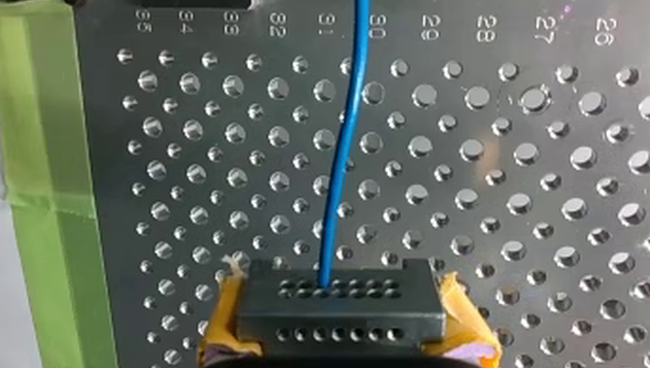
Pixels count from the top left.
[INFO] viewer distance to the surface at (301, 123): 23.9 centimeters.
[INFO] camera range to the surface at (155, 131): 25.9 centimeters.
[INFO] viewer distance to the surface at (601, 346): 23.2 centimeters.
[INFO] closer: the surface at (235, 251) or the surface at (23, 293): The surface at (235, 251).
[INFO] sensor-to-surface at (437, 195) distance: 23.1 centimeters.
[INFO] depth of the surface at (220, 165): 25.4 centimeters.
